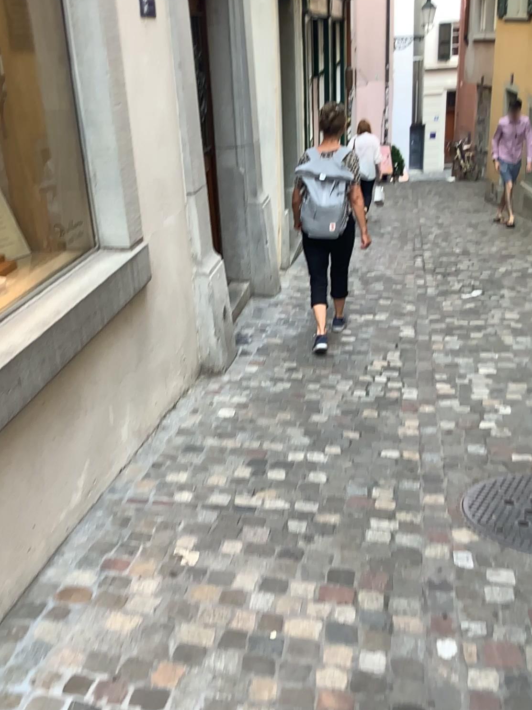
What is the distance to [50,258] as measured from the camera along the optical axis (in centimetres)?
325

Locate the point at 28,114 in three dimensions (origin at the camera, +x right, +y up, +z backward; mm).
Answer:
(-1037, 1051, -3310)

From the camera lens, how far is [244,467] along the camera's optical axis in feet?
10.7

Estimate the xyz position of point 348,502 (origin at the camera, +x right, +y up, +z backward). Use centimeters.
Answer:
(32, -58, -299)

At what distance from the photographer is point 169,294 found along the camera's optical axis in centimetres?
402

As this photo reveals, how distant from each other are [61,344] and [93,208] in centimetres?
96

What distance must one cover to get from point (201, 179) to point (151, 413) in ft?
5.74

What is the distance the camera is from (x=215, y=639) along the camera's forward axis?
2.19m

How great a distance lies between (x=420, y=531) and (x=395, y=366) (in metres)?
1.83

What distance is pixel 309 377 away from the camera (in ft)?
14.3

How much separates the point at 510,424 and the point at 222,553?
175 centimetres

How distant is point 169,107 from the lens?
397cm

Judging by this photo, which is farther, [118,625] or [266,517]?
[266,517]

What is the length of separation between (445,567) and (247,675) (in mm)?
836

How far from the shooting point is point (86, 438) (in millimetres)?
2975

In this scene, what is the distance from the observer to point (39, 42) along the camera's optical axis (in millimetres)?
3187

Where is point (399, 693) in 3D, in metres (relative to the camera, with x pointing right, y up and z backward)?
(0.35, -0.90, -2.02)

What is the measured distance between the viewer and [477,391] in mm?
4120

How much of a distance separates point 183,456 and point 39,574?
102 cm
